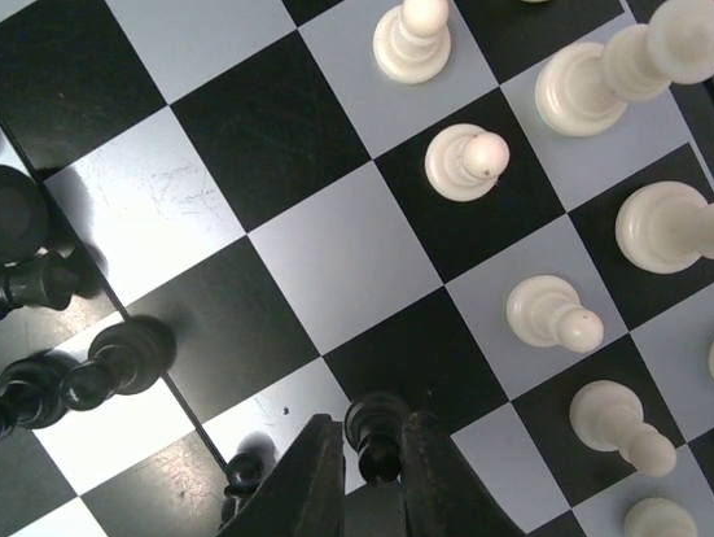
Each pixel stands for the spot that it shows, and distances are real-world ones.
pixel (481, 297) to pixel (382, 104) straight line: 1.9 inches.
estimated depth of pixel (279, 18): 4.1 inches.
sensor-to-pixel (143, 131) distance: 4.2 inches.
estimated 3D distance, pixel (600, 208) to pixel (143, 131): 4.0 inches.
